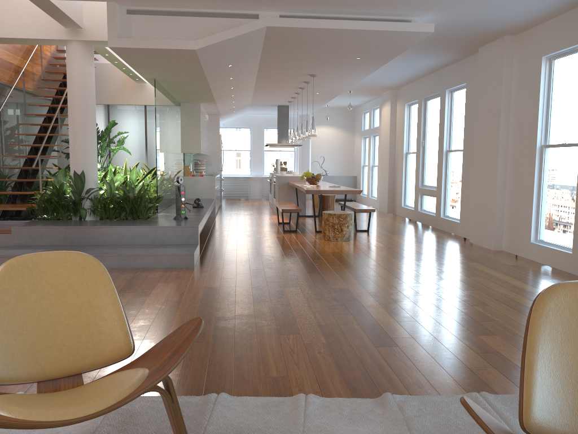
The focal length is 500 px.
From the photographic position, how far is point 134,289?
4410 mm

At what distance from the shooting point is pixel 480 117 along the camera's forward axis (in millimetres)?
6866

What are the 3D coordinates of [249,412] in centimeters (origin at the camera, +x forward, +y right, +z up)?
(225, -18, -88)

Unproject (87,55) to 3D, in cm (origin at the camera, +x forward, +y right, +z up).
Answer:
(618, -249, 200)

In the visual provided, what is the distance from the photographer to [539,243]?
19.0 ft

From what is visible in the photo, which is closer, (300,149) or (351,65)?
(351,65)

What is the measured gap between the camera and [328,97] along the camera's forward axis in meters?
10.9

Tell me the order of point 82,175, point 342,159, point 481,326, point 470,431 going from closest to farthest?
point 470,431
point 481,326
point 82,175
point 342,159

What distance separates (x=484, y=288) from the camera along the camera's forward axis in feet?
14.9

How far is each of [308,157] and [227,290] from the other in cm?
1122

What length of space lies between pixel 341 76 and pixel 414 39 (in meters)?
2.58

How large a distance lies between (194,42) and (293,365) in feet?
12.1

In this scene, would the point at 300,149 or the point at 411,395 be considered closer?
the point at 411,395

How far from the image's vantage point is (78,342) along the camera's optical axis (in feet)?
6.58

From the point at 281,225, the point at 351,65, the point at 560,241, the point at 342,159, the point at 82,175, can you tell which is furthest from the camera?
the point at 342,159

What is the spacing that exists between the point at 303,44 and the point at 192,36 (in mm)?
1402

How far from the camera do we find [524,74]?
19.8ft

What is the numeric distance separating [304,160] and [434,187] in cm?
677

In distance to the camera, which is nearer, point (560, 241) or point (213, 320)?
point (213, 320)

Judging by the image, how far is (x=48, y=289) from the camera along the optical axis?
2.05 meters

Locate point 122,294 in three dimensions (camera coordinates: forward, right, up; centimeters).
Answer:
(424, -141, -65)

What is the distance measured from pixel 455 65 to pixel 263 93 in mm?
3994

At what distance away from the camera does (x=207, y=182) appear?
1010 centimetres
